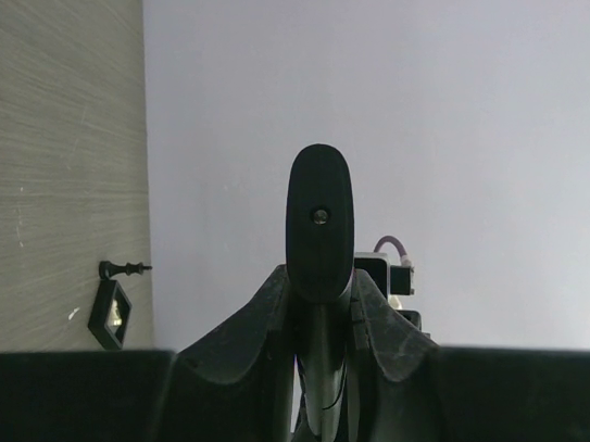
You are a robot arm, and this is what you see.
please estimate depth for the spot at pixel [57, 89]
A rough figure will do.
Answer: 53 centimetres from the camera.
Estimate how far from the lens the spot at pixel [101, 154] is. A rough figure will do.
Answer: Somewhere near 65 centimetres.
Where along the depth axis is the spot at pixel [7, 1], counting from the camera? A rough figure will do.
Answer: It's roughly 44 centimetres from the lens.
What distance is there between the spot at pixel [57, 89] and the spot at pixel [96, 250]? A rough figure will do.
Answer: Roughly 20 centimetres in a straight line.
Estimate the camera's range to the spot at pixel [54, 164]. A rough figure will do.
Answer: The spot at pixel [54, 164] sits about 52 centimetres away.
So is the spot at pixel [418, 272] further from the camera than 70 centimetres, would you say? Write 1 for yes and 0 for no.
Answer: 1
